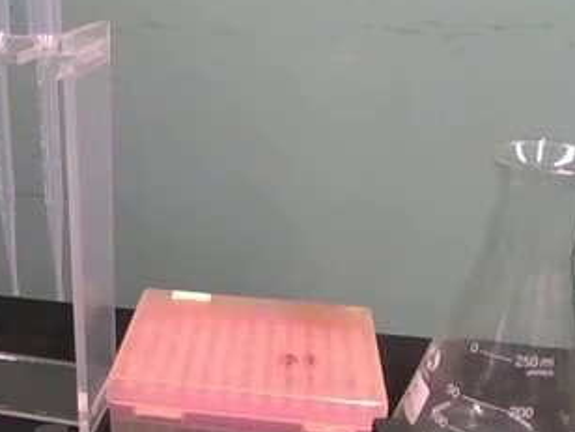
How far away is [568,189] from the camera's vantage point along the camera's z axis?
0.29m

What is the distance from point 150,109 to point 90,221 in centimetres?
41.2

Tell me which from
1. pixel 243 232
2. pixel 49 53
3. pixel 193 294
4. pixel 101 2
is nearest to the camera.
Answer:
pixel 49 53

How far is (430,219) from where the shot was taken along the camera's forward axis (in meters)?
0.76

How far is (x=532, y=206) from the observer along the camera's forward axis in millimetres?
297

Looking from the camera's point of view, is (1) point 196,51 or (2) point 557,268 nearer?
(2) point 557,268

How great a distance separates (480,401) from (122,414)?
0.478 ft

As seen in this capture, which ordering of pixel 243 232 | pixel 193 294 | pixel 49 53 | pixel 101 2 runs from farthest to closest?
pixel 243 232, pixel 101 2, pixel 193 294, pixel 49 53

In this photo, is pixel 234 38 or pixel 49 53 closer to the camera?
pixel 49 53

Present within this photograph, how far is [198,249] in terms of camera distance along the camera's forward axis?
2.537 ft

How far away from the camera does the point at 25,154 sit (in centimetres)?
72.4

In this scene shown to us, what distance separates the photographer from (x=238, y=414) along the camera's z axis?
303 mm

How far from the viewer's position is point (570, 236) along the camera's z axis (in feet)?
0.99

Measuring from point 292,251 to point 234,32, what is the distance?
0.23 metres

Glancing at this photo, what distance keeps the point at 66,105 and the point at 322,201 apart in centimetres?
48.3

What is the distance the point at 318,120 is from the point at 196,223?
0.537ft

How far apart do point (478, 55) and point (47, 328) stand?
17.99 inches

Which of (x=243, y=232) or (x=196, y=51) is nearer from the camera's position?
(x=196, y=51)

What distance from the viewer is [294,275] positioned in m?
0.79

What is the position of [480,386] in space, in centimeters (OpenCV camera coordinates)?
(7.6, 6.8, 31.0)

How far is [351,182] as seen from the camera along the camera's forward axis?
0.74 meters

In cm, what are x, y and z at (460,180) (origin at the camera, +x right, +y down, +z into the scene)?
(16.2, -3.4, 74.0)

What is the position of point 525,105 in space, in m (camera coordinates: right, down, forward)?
(0.212, -0.100, 0.709)
